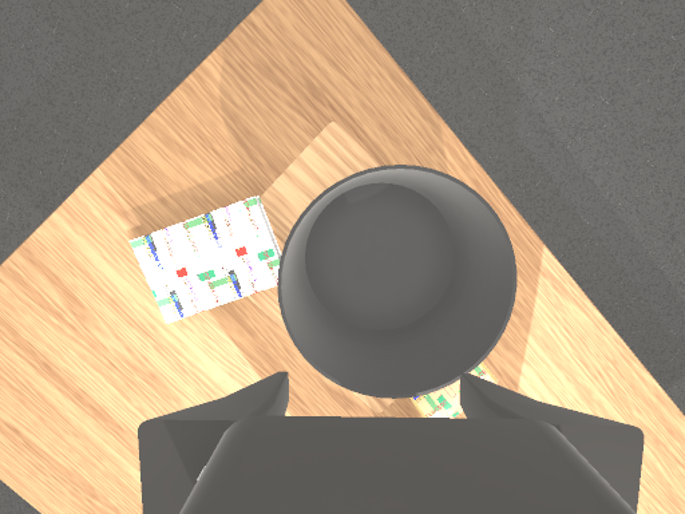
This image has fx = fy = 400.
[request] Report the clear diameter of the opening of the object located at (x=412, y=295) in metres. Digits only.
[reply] 0.24
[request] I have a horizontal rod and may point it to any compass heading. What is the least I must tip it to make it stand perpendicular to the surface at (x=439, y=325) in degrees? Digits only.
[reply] 6
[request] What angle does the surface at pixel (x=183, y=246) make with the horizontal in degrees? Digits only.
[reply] 0
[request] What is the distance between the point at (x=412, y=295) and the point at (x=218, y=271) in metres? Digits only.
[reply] 0.28
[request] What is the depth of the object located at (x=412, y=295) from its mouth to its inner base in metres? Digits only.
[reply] 0.17
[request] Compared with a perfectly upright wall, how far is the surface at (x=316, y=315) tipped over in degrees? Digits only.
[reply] 7
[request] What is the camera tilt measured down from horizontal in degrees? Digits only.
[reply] 80
